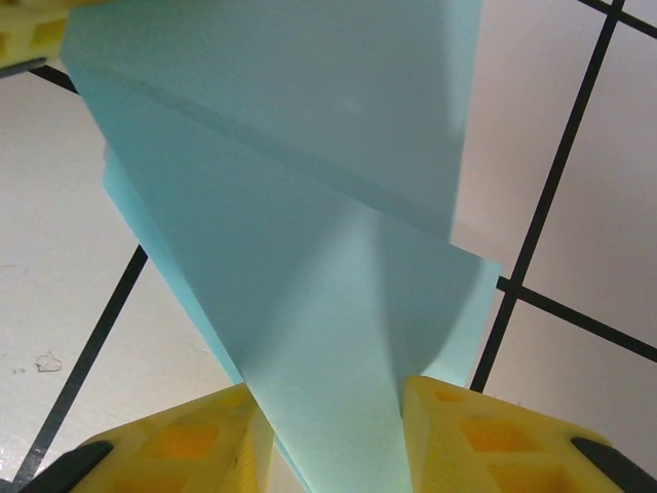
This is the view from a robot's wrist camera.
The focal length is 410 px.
The sheet near 309,205 appears at a camera distance of 0.11 m.
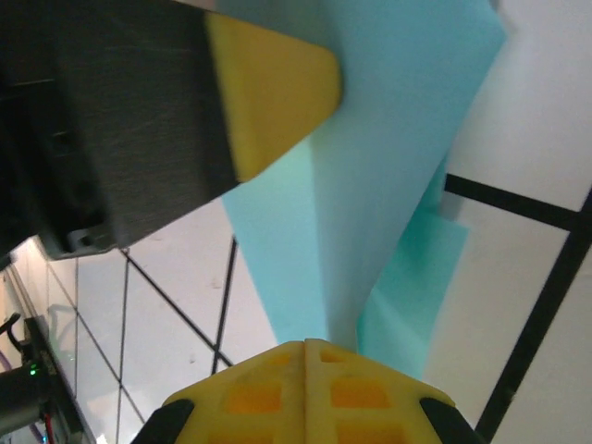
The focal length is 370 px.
The paper near 388,139 appears at a camera distance of 0.09 m.
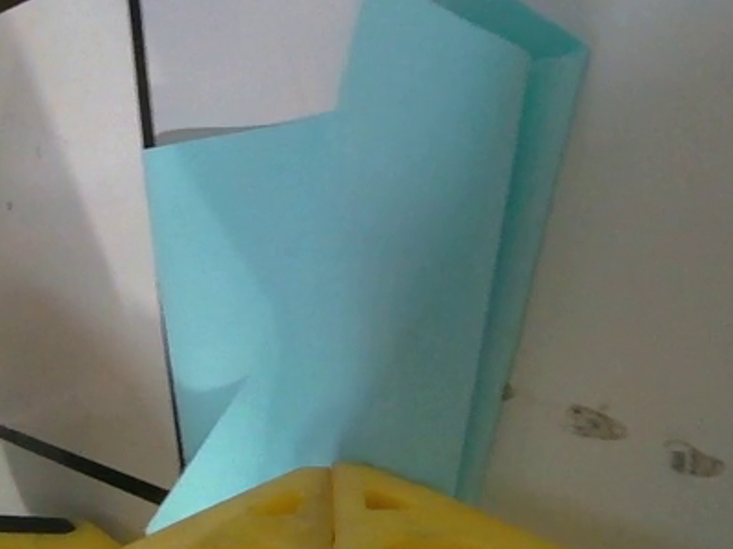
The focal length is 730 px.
The spot at pixel 234,459 appears at a camera distance of 0.12 m.
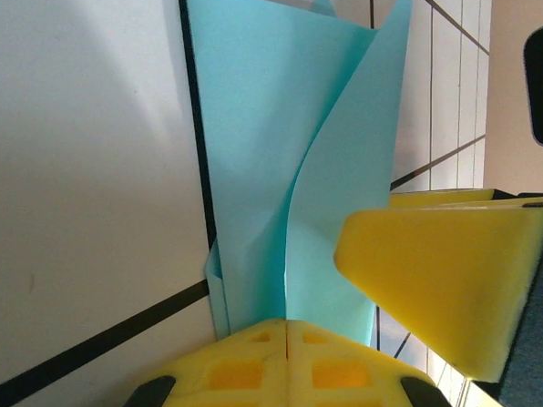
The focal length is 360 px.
The spot at pixel 279,91 appears at a camera distance of 0.09 m.
